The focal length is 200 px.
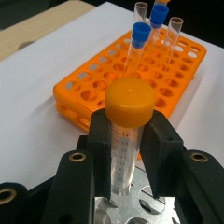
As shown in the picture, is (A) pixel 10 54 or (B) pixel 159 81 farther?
(A) pixel 10 54

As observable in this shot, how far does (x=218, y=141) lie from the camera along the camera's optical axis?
27.5cm

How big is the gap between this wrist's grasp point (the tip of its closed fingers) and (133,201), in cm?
5.4

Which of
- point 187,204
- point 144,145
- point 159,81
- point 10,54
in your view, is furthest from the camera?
point 10,54

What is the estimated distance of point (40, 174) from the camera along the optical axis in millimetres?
208

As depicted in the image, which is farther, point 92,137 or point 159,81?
point 159,81

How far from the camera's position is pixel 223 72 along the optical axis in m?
0.38

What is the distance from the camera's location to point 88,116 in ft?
0.70

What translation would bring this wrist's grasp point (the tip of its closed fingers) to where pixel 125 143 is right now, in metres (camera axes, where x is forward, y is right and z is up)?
(-0.022, -0.001, -0.007)

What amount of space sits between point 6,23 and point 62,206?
6.196 feet

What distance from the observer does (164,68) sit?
28.6 cm

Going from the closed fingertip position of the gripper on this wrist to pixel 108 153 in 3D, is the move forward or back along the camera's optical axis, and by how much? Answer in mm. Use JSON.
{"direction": "back", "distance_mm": 37}

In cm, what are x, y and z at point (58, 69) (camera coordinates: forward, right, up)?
(31.7, -8.4, 6.7)

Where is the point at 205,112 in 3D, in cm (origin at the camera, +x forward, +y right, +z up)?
(30.7, 14.1, -0.1)

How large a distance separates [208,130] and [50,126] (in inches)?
8.40

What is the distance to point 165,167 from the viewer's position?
7.8cm

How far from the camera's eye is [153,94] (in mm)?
84

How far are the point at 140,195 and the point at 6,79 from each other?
24.7 centimetres

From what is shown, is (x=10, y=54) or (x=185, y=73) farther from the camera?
(x=10, y=54)

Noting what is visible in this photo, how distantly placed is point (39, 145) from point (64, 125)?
0.128ft

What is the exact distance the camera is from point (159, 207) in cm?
13.4

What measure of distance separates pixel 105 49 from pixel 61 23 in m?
0.22

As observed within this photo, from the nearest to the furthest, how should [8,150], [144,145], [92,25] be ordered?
[144,145], [8,150], [92,25]

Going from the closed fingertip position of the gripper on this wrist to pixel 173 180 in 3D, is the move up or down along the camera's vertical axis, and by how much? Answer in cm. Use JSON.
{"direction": "down", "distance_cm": 1.9}

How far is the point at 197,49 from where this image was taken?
337 millimetres

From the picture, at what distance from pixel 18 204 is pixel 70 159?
0.02 m

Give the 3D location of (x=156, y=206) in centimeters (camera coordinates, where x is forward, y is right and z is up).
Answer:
(13.4, 2.9, -6.3)
